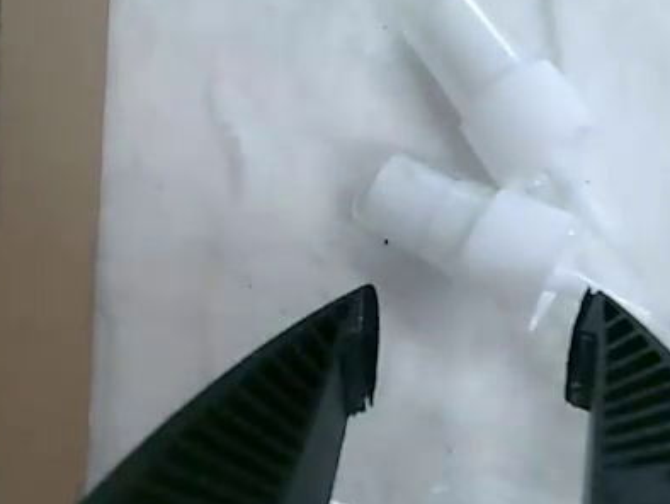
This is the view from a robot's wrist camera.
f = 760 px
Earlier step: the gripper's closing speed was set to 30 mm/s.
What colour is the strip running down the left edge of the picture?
Brown
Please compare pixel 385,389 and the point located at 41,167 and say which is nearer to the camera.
point located at 41,167
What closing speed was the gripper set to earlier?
30 mm/s
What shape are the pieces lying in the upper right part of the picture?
Roughly cylindrical
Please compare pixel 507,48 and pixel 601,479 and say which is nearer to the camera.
pixel 601,479
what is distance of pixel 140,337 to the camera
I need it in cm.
16.9
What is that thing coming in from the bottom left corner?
It is one of the gripper's ridged fingers.
